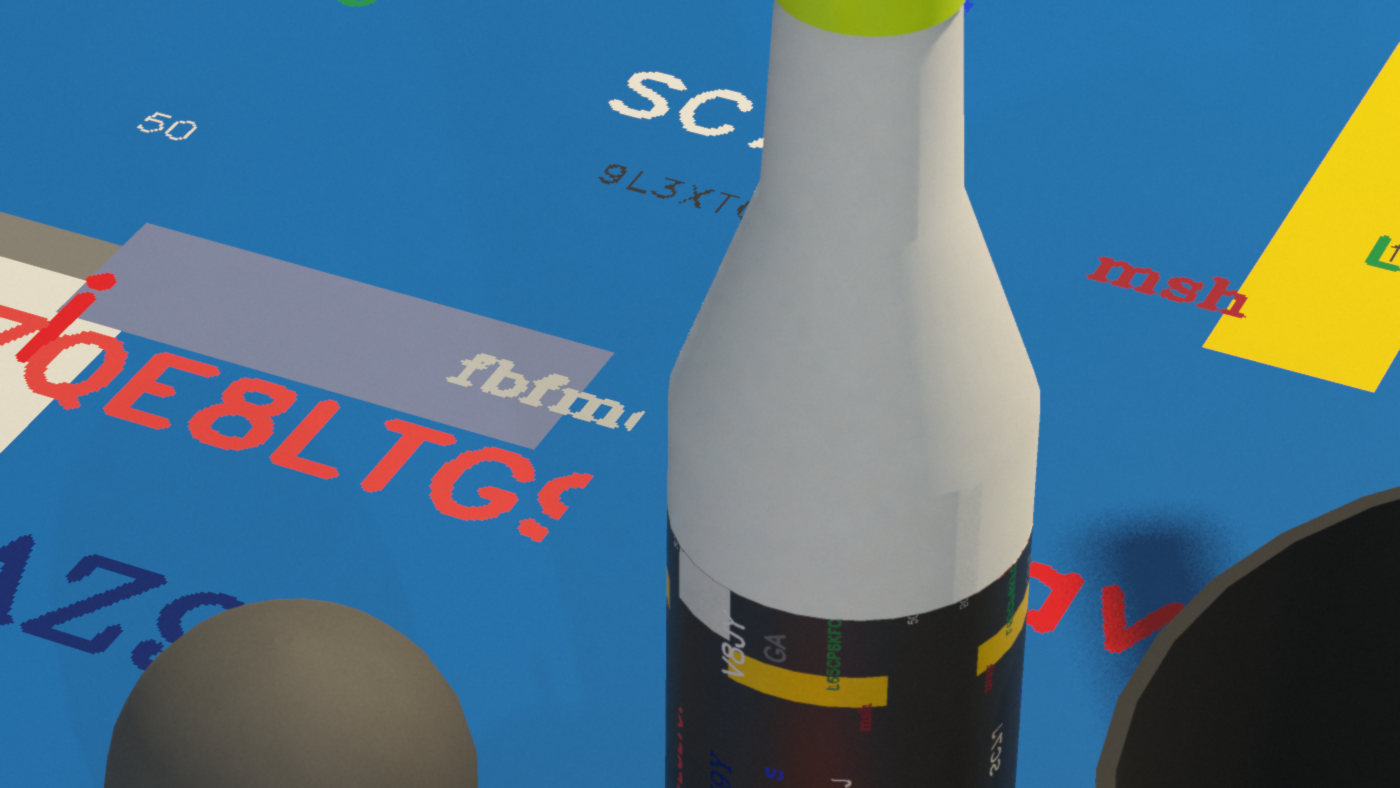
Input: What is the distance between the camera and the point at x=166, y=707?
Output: 78.2 centimeters
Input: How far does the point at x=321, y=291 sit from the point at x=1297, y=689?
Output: 30.9 centimeters
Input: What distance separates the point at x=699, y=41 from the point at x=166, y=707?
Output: 33.8 centimeters
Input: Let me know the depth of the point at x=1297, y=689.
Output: 75.1 centimeters
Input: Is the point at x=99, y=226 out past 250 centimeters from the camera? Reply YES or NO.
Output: NO
